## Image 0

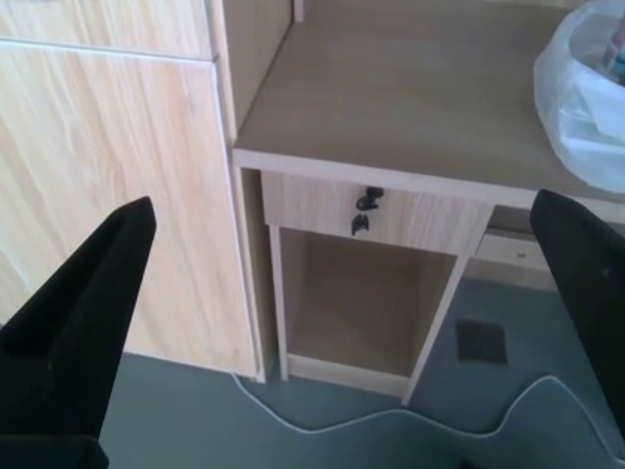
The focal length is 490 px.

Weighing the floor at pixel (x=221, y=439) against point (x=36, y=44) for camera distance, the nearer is point (x=36, y=44).
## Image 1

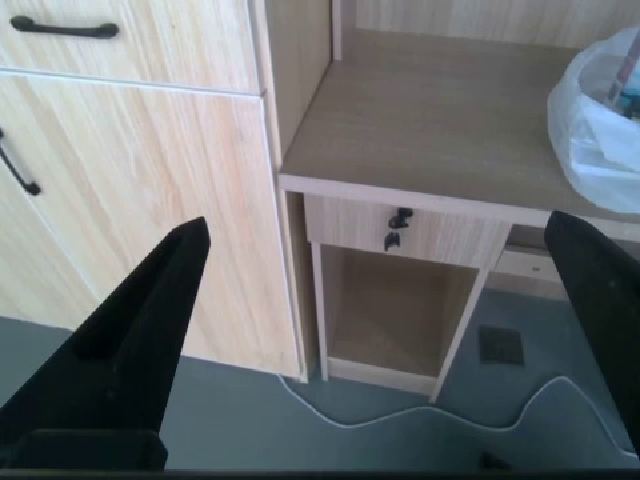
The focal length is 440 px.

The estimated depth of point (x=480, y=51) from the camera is 27.9 in.
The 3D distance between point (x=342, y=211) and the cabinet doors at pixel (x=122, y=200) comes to 12.2 in.
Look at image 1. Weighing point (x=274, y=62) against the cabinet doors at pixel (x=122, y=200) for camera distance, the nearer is point (x=274, y=62).
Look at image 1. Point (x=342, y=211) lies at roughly 22.1 in from the camera.
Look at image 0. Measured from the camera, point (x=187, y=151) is 21.0 in away.
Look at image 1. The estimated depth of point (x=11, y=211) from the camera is 27.3 in.
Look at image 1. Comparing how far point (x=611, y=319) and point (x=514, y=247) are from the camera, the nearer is point (x=611, y=319).
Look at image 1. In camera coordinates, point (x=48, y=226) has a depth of 27.6 in.
